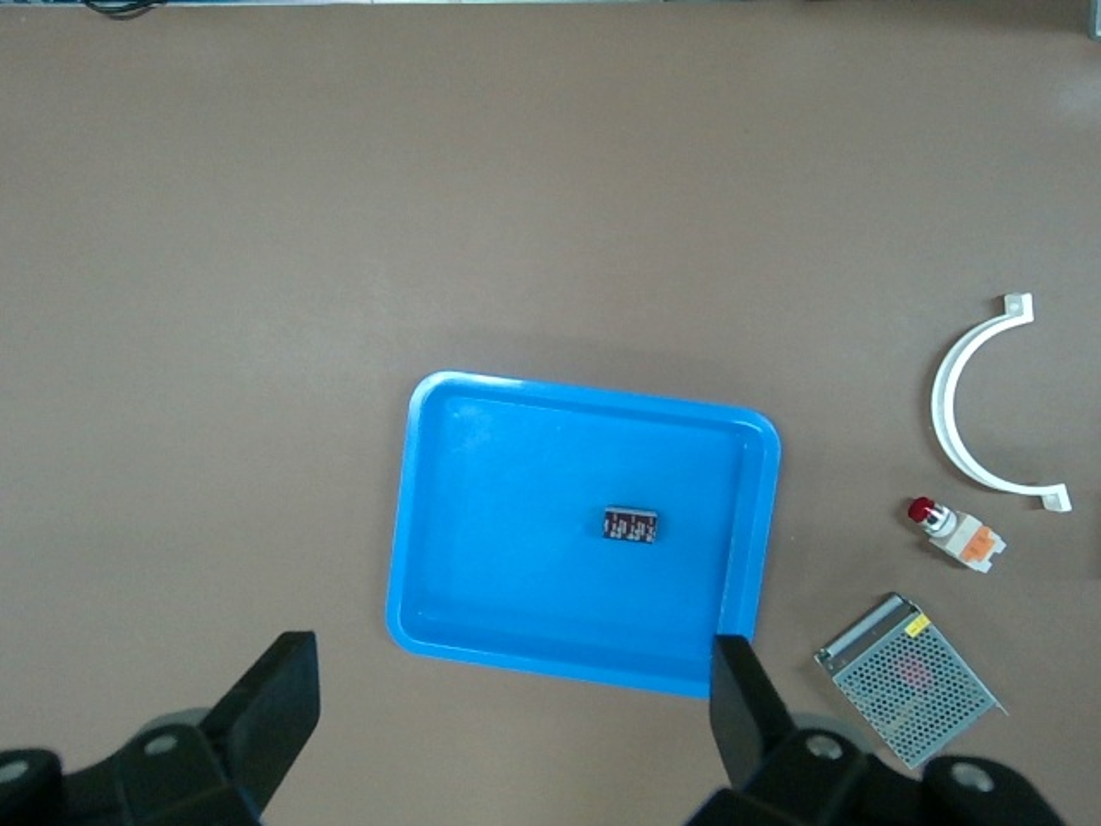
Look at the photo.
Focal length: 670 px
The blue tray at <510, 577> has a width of 33.3 centimetres.
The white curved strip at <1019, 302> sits 58.6 centimetres from the camera.
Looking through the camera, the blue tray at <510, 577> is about 63.2 centimetres away.
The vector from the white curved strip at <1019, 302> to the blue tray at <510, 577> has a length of 52.2 centimetres.
